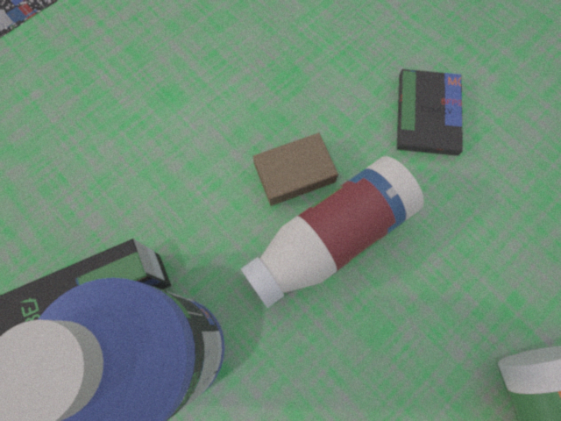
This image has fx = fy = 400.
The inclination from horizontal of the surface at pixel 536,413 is 61 degrees.
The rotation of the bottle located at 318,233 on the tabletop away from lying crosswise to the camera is 36 degrees.
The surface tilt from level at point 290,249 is 24 degrees.
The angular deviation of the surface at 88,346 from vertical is 0 degrees.
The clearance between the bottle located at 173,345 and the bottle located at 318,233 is 32 mm.
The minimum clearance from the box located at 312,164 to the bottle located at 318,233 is 10 mm.
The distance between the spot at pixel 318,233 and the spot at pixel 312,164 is 63 mm.
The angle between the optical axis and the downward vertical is 17 degrees.
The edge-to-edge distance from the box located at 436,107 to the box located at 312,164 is 54 mm.
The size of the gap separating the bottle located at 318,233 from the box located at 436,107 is 27 mm.
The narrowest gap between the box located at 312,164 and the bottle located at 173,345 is 84 mm.
